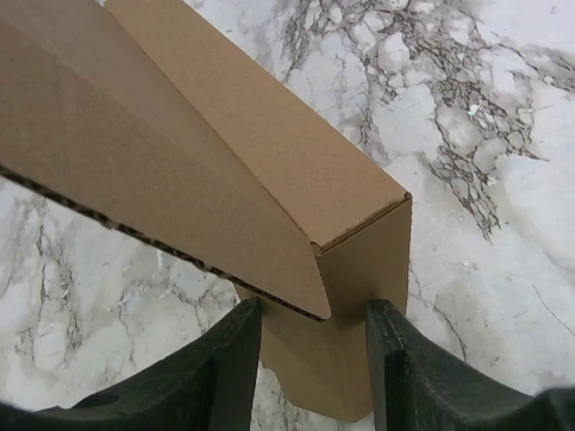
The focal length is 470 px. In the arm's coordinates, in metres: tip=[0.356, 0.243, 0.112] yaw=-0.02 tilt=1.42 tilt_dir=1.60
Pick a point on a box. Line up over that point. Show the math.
Box: at (293, 223)
Going straight down, the gripper lands at: (312, 306)
Error right in the picture ≈ 0.006 m (as if seen from straight overhead; perspective puts the point's pixel left of the landing spot)
Error up in the picture ≈ 0.008 m
Picture right, in the arm's axes = (cos(yaw), sin(yaw)) = (cos(-0.02), sin(-0.02)) = (1.000, -0.020)
Picture up, in the arm's axes = (-sin(yaw), cos(yaw)) = (0.020, 1.000)
Move = error right × picture right + error up × picture up = 0.006 × (1.000, -0.020) + 0.008 × (0.020, 1.000) = (0.006, 0.008) m
Goal = tip + move = (0.356, 0.243) + (0.006, 0.008) = (0.362, 0.251) m
Distance to move = √(0.006² + 0.008²) = 0.010 m
Lined up already (within 0.02 m)? 0.010 < 0.02, so yes
